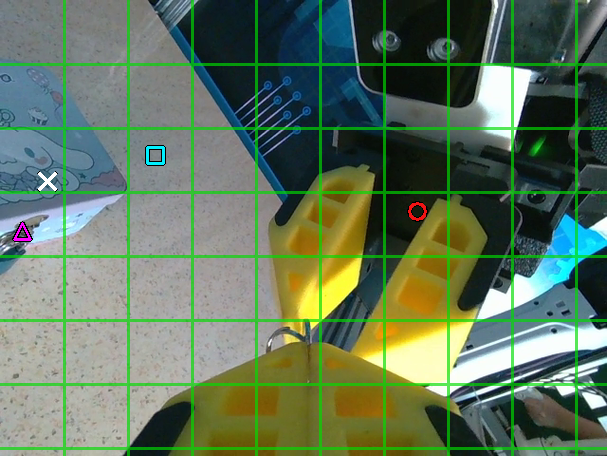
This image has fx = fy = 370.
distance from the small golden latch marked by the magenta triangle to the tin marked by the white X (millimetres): 38
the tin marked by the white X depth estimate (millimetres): 259
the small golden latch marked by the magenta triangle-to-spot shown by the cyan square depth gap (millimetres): 247
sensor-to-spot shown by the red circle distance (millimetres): 156
